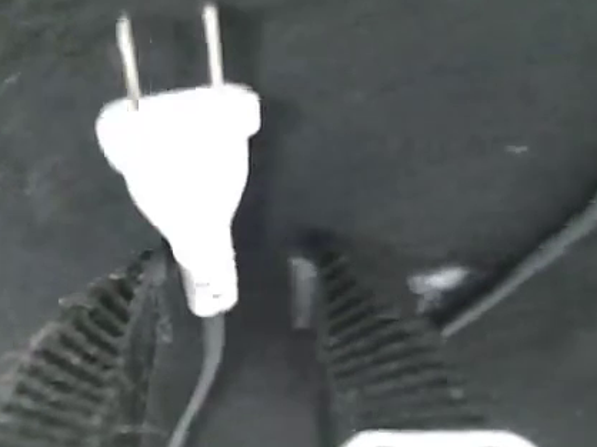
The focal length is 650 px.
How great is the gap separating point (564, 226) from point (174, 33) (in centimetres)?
7.6

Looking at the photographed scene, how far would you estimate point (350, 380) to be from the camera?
9.4cm

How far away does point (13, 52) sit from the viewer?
0.331 ft

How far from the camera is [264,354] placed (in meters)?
0.137

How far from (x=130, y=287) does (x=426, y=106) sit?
5.7 cm

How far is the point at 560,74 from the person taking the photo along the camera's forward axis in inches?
4.14

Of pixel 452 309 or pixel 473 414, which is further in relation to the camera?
pixel 452 309

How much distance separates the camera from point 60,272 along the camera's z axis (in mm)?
125

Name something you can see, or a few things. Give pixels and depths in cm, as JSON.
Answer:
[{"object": "white two-prong plug", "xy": [180, 152], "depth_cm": 9.7}]

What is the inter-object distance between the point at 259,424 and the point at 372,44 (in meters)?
0.089

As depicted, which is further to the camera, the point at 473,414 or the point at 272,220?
the point at 272,220

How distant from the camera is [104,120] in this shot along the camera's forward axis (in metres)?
0.100

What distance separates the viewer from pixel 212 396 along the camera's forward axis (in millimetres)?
144

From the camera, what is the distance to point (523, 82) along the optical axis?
0.106 m

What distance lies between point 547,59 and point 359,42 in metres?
0.029

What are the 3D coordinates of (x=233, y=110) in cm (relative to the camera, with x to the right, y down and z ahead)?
(-1.0, -1.7, 9.7)

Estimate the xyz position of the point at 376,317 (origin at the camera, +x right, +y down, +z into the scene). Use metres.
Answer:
(0.012, 0.014, 0.104)

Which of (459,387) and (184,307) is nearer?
(459,387)
